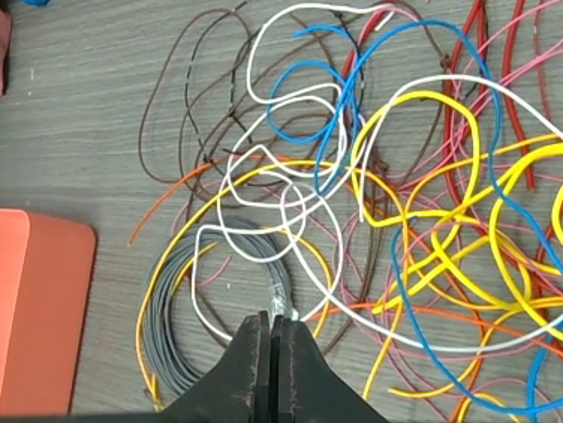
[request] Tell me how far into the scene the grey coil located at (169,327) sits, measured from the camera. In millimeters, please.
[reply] It's roughly 391 mm from the lens.
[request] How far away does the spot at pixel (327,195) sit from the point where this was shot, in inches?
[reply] That's 12.5 in.
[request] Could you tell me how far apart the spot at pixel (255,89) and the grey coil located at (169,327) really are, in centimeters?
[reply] Close to 16.7 cm.
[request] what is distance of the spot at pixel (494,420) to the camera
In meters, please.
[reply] The depth is 0.271 m.
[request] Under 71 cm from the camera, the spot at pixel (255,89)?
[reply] yes
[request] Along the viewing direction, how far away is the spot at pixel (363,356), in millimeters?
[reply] That's 311 mm.
